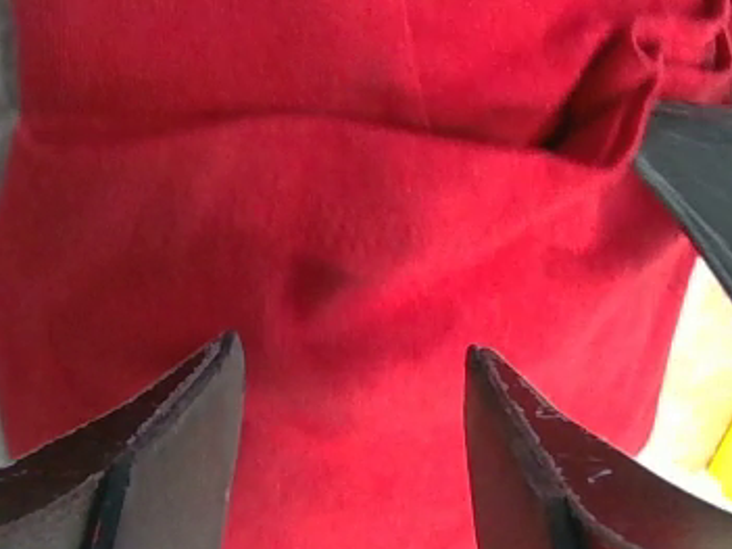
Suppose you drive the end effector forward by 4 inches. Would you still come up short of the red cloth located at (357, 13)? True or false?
false
